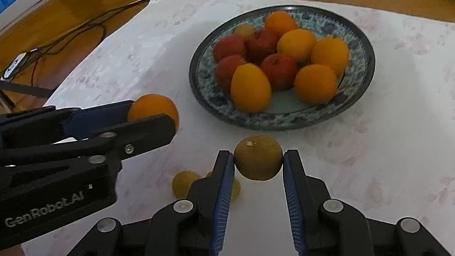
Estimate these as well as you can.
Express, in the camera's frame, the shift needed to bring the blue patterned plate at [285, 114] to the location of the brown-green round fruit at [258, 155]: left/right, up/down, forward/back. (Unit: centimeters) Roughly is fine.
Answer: left: 2, down: 1, back: 9
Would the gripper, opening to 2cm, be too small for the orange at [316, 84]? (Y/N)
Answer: Y
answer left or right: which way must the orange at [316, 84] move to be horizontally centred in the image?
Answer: left
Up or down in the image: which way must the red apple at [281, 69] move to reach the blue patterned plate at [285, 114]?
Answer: down
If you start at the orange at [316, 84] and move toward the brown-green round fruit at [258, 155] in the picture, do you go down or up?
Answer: down
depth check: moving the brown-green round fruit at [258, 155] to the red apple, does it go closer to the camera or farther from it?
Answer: farther
